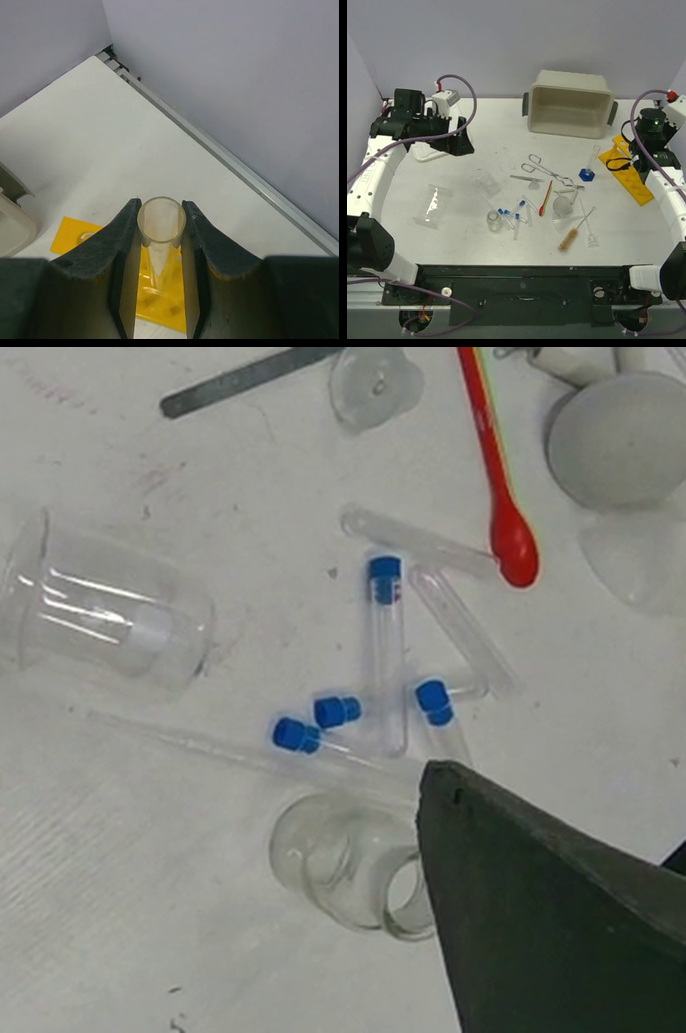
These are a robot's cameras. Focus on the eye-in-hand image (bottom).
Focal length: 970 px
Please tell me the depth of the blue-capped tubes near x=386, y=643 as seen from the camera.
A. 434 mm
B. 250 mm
A
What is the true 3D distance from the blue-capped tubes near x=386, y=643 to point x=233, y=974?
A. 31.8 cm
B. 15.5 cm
B
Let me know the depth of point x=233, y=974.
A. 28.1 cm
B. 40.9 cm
B
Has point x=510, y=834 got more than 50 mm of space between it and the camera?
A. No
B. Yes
B
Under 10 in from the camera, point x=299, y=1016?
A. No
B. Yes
A
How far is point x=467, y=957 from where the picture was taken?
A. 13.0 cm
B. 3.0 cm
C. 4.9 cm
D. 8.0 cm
A
